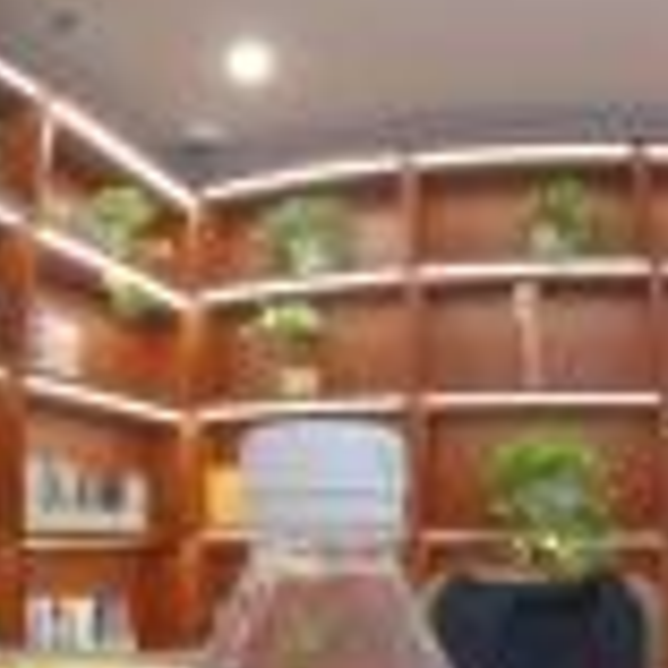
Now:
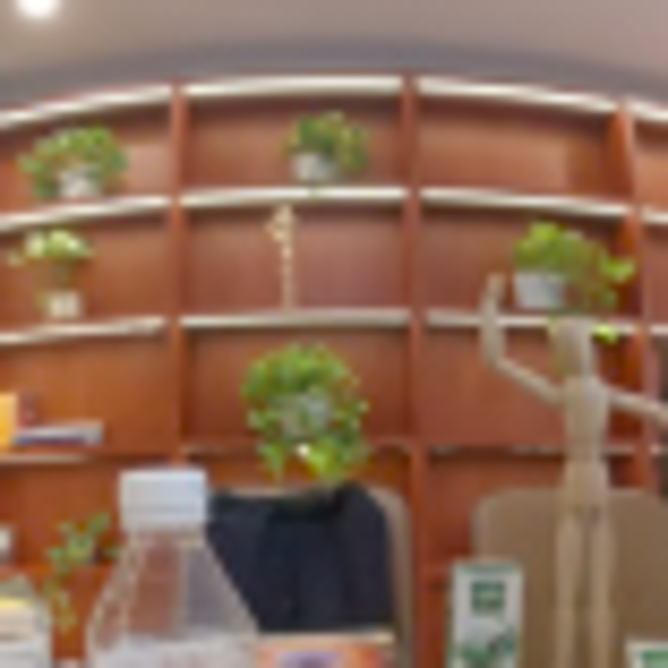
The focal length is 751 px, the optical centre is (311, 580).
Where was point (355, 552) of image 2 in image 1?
[608, 648]
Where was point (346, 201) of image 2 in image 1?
[588, 276]
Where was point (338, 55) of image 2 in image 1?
[564, 121]
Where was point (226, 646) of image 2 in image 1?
out of view
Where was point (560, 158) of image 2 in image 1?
out of view
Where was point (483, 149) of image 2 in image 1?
out of view
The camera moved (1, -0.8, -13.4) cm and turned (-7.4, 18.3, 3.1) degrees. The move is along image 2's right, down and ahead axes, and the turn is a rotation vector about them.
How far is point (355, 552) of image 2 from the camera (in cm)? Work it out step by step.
Match in image 1: (608, 648)
Lens distortion: too large to triangulate
Depth ~ 113.2 cm
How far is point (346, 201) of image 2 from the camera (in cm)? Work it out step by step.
Match in image 1: (588, 276)
Lens distortion: too large to triangulate
Depth ~ 228.3 cm
